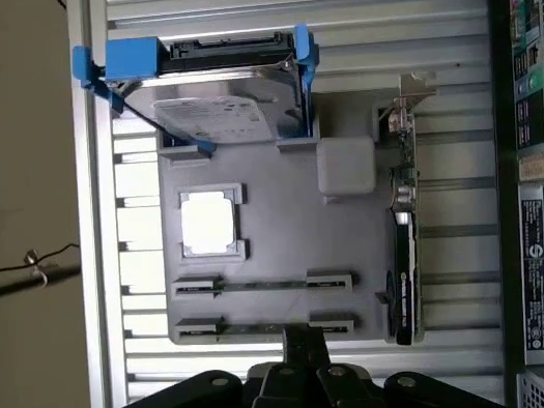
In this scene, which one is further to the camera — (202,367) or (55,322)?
(55,322)

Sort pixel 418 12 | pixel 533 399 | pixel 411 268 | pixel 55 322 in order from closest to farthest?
pixel 411 268, pixel 533 399, pixel 418 12, pixel 55 322

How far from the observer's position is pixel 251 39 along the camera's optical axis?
0.198 m

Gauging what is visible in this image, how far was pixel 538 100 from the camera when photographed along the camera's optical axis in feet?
0.950

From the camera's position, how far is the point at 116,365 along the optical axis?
14.28 inches

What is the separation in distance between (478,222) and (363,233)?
0.317 ft

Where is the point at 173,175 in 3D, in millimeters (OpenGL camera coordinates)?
(-85, 24, -353)

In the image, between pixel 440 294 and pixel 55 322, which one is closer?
pixel 440 294

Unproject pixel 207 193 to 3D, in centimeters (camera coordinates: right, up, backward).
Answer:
(-5.3, 0.9, -33.7)

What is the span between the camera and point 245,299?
1.123 ft

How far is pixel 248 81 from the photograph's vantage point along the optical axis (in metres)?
0.207

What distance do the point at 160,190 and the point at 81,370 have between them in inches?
46.49

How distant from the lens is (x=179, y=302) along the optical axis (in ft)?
1.143

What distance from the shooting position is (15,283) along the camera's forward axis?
511 millimetres

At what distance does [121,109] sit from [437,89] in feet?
0.828

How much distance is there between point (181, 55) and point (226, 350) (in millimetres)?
250

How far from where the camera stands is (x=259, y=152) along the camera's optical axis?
34.5cm

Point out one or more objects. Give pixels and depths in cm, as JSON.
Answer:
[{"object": "grey tray", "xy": [275, 231], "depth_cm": 34.1}, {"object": "ram", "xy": [254, 326], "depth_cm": 33.8}]
